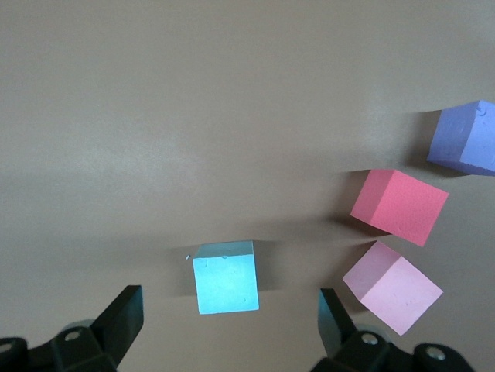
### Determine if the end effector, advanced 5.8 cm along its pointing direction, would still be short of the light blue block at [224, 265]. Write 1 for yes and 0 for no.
1

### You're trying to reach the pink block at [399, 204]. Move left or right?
right

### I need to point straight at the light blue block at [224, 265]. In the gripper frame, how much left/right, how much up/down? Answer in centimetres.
left 1.5 cm, down 2.6 cm

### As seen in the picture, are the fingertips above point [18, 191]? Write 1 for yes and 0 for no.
0

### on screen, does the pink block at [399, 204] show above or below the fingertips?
above

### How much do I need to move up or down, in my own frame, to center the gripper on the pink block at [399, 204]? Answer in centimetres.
up 3.5 cm

